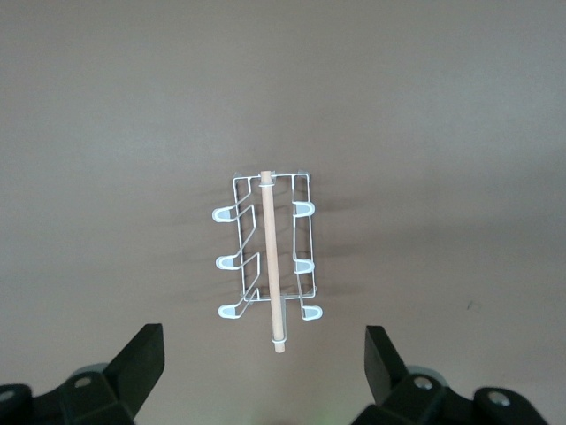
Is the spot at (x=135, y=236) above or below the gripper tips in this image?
Above.
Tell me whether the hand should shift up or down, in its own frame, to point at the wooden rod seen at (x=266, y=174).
Up.
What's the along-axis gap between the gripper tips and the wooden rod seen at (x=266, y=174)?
About 27.4 cm.
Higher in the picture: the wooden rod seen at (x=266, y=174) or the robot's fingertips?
The wooden rod seen at (x=266, y=174).
